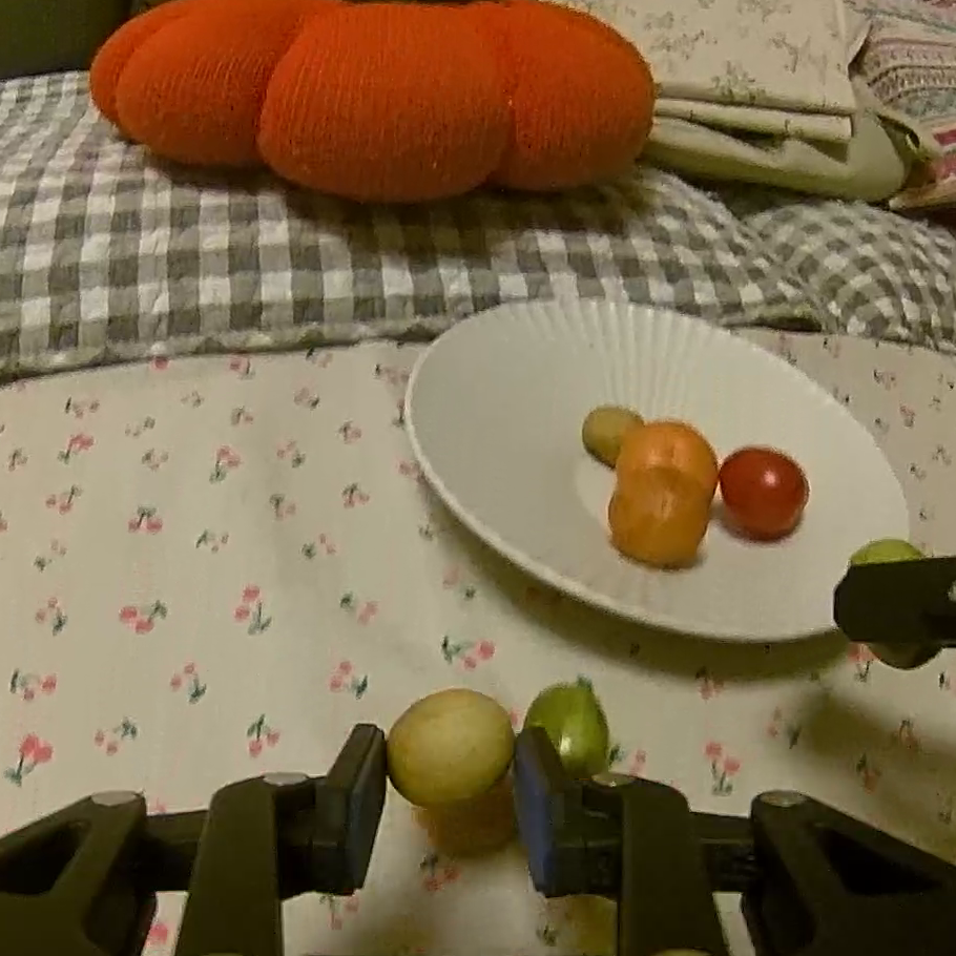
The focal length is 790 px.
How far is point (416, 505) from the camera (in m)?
0.310
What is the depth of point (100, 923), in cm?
7.1
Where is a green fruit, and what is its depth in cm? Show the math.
Location: (568, 714)
Edge pixels: (543, 691), (608, 759)
Size in pixels = sqrt((608 - 543)^2 + (759 - 691)^2) = 94 px
Real size: about 2.9 cm
Distance from the camera = focal length * real size / size in pixels = 790 * 2.9 / 94 = 24.4 cm
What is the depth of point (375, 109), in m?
0.329
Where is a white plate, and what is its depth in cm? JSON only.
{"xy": [504, 392], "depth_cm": 33.2}
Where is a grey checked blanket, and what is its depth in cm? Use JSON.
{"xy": [20, 240], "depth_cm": 33.5}
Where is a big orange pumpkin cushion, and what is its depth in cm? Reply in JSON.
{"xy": [365, 88], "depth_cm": 32.5}
